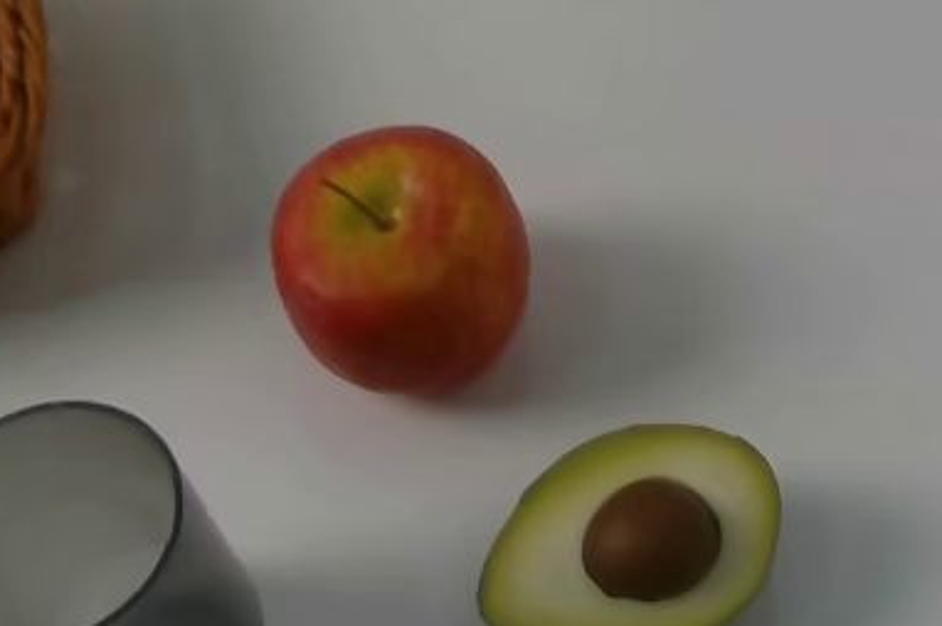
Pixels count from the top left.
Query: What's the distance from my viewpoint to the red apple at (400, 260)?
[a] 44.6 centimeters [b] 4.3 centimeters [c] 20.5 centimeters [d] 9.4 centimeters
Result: a
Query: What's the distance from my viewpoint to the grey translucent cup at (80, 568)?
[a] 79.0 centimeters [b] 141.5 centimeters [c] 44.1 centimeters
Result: c
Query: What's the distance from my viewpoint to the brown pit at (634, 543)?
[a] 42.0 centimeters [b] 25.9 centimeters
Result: a
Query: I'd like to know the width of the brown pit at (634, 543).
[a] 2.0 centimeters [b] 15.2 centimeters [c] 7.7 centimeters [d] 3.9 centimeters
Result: d
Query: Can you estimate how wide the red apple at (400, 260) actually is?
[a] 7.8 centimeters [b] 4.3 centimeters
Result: a
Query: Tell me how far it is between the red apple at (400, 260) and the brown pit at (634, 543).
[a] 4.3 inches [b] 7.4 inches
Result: a
